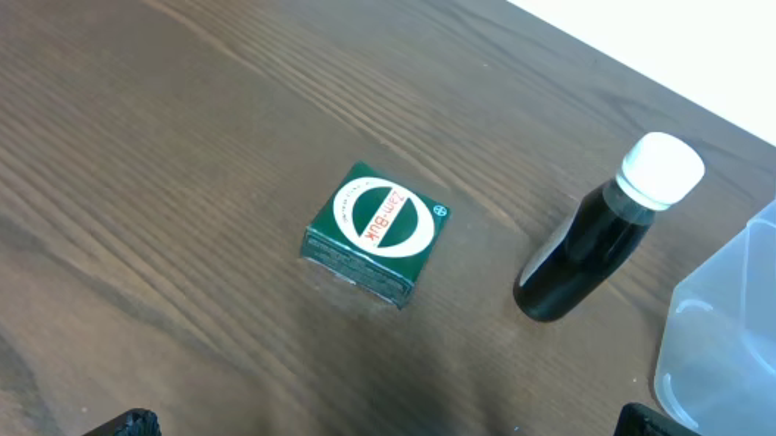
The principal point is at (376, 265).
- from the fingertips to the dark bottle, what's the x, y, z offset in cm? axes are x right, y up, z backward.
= (10.5, 4.4, -13.8)
